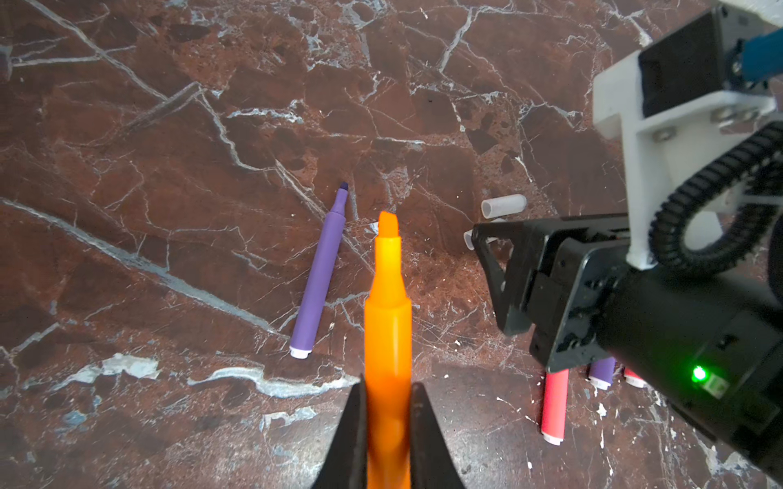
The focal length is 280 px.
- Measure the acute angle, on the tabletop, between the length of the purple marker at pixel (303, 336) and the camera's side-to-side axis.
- 76 degrees.
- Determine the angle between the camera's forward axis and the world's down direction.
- 15 degrees.
